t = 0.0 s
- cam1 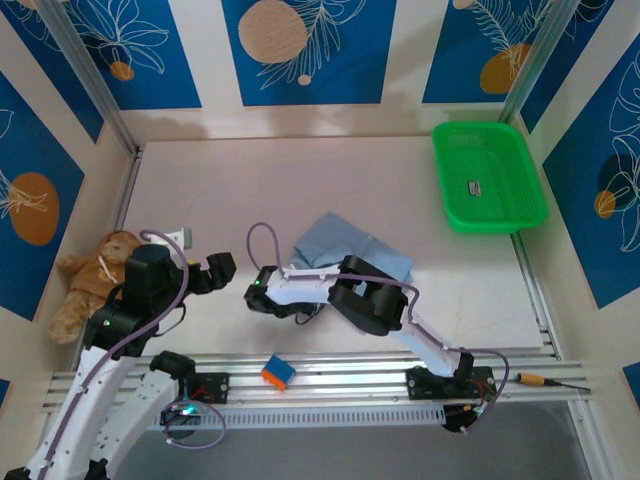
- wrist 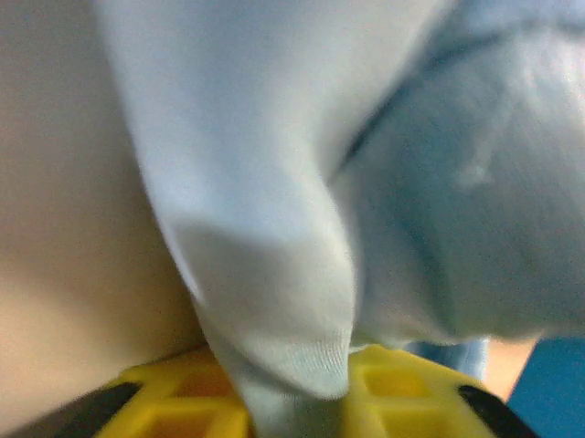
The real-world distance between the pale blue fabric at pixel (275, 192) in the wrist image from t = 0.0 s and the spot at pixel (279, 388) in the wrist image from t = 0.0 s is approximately 1.3 inches.
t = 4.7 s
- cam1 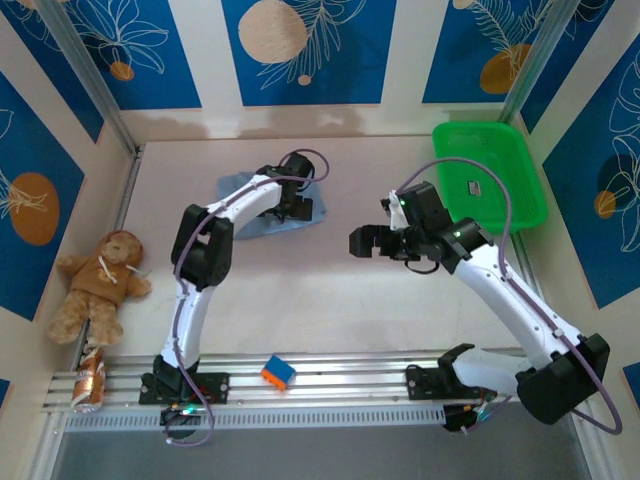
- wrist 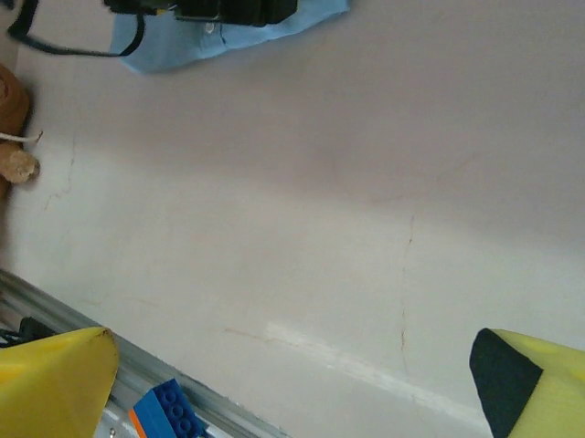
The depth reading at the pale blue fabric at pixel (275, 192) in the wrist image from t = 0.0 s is 2.2 inches.
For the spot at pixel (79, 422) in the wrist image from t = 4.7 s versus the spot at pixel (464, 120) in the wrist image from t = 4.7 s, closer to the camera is the spot at pixel (79, 422) in the wrist image from t = 4.7 s.
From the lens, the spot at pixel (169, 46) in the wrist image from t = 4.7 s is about 15.2 inches away.
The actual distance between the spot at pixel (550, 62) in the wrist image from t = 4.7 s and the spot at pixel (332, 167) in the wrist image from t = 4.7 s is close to 6.5 inches.
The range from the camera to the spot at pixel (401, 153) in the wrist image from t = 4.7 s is 11.0 inches.
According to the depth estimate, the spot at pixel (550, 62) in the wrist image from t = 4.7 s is 9.3 inches from the camera.
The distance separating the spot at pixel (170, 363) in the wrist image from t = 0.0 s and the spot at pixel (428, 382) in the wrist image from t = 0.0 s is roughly 2.0 inches.
